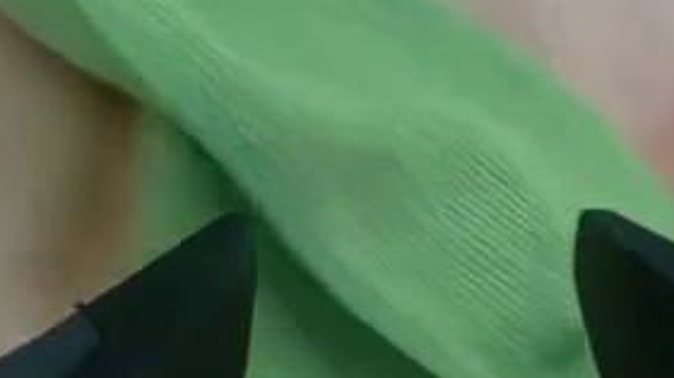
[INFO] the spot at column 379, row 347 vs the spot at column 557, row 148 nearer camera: The spot at column 379, row 347.
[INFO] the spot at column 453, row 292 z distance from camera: 149 mm.
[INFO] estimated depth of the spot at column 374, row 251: 146 mm.
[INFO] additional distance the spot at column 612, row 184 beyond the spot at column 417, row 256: 33 mm.
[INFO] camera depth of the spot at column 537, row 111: 184 mm.
